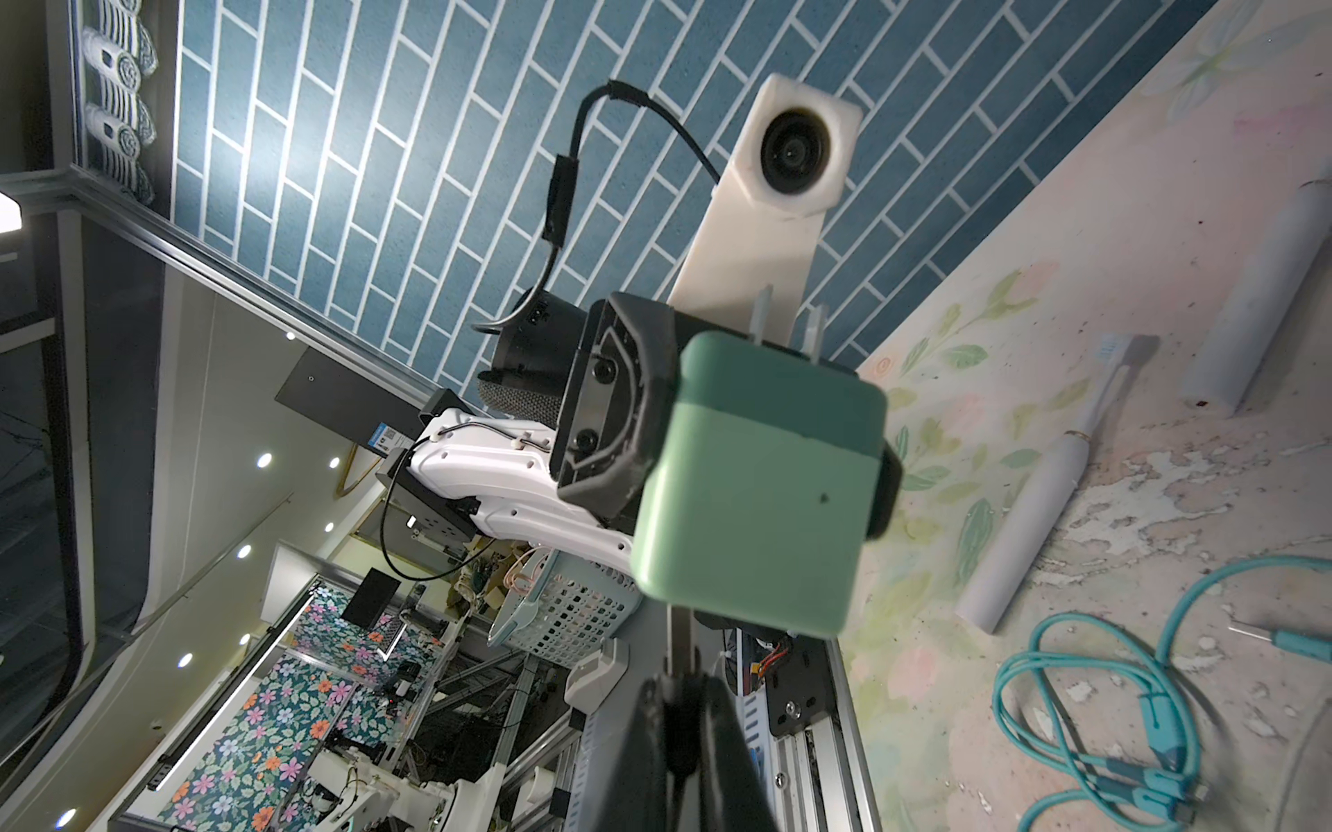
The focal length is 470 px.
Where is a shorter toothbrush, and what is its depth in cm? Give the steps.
Position in the image: (996, 579)
Edges: (973, 624), (1131, 335)
Size in the image = sqrt((1131 - 973)**2 + (624 - 335)**2) = 329 px
Real size ~ 22.1 cm
Distance = focal length * real size / size in the image = 470 * 22.1 / 329 = 31.6 cm
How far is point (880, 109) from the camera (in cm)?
50.3
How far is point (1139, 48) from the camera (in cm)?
45.7
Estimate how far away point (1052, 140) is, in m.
0.502
